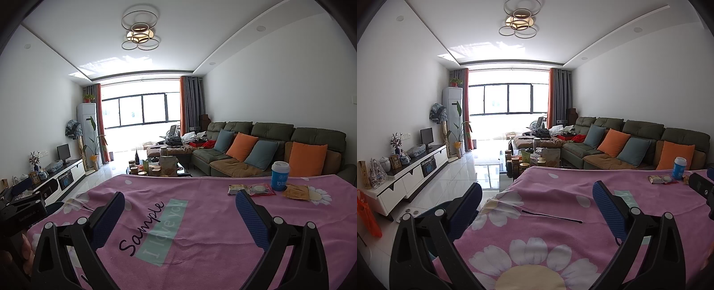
Identify the one closer to the camera: the counter at pixel 201,223 or point 264,167.
Should be the counter at pixel 201,223.
If I'm looking through this camera, how far away is point 208,218?
Roughly 9.7 inches from the viewpoint.
How far does point 175,252 lie from the point of view of this shot?
6.7 inches or so.
